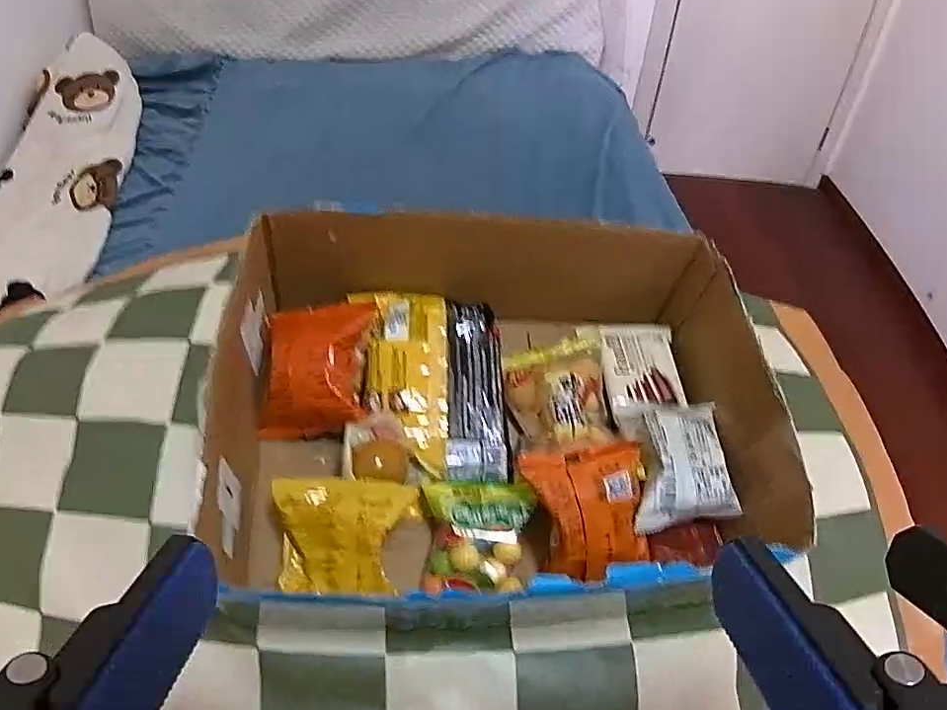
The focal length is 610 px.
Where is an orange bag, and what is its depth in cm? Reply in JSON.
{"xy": [313, 367], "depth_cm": 36.8}
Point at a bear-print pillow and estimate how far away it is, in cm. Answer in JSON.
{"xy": [52, 186], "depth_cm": 99.4}
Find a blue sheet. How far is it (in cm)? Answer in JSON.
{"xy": [417, 134], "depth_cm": 124.7}
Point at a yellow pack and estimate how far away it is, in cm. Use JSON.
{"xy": [338, 545], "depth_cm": 32.0}
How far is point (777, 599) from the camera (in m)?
0.084
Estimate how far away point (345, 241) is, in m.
0.399
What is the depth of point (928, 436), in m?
1.376
